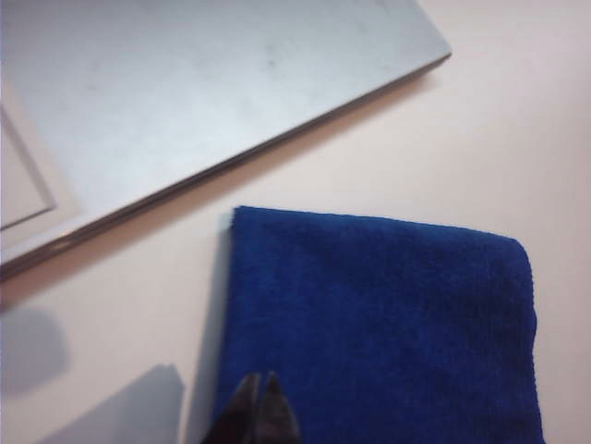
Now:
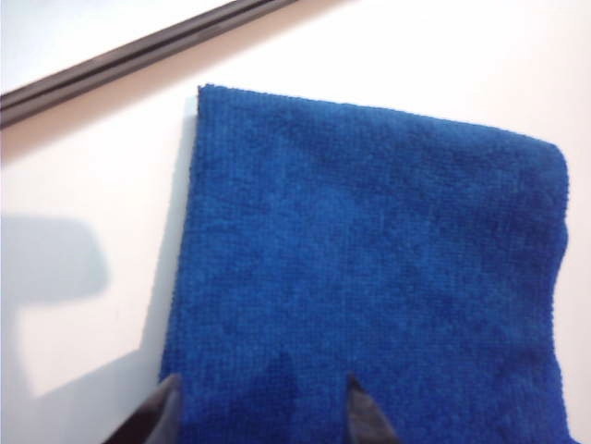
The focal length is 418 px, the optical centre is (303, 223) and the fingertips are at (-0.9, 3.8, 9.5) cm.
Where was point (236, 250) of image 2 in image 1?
[266, 341]
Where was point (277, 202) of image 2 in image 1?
[295, 299]
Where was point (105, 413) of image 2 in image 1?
out of view
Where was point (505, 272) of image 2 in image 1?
[490, 348]
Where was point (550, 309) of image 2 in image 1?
[533, 379]
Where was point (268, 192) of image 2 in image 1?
[288, 292]
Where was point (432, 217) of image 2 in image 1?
[423, 304]
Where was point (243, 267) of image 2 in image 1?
[271, 356]
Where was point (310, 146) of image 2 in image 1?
[319, 251]
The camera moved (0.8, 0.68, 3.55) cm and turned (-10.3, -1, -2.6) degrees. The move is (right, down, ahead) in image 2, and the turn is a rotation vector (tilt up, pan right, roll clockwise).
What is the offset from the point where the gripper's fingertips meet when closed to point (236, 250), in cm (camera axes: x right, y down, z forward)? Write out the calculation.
In image 1: (266, 341)
Lens distortion: small
Without the rotation = (266, 341) rotated by (10.3, 1, 2.6) degrees = (271, 261)
Parallax in x = 271 - 236 = 35 px
Pixels from centre = 271 - 303 = -32 px
Depth = (focal length × move right - pixels from centre × move ahead) / parallax = (418 × 0.8 - (-32) × 3.55) / 35 = (334.4 - (-113.6)) / 35 = 448 / 35 = 12.8 cm
Right of the camera = (x - centre x) × depth / focal length = (236 - 303) × 12.8 / 418 = -2.1 cm
Down from the camera = (y - centre y) × depth / focal length = (250 - 223) × 12.8 / 418 = 0.8 cm
Offset = (right, down, depth) - fingertips = (-2.1, 0.8, 12.8) - (-0.9, 3.8, 9.5) = (-1.2, -3.0, 3.3) cm
Between the fingers? no
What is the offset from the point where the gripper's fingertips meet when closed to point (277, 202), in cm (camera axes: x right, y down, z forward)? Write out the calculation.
In image 1: (295, 299)
Lens distortion: small
Without the rotation = (295, 299) rotated by (10.3, 1, 2.6) degrees = (301, 223)
Parallax in x = 301 - 277 = 24 px
Pixels from centre = 301 - 303 = -2 px
Depth = (focal length × move right - pixels from centre × move ahead) / parallax = (418 × 0.8 - (-2) × 3.55) / 24 = (334.4 - (-7.1)) / 24 = 341.5 / 24 = 14.2 cm
Right of the camera = (x - centre x) × depth / focal length = (277 - 303) × 14.2 / 418 = -0.9 cm
Down from the camera = (y - centre y) × depth / focal length = (202 - 223) × 14.2 / 418 = -0.7 cm
Offset = (right, down, depth) - fingertips = (-0.9, -0.7, 14.2) - (-0.9, 3.8, 9.5) = (0.0, -4.5, 4.7) cm
Between the fingers? no
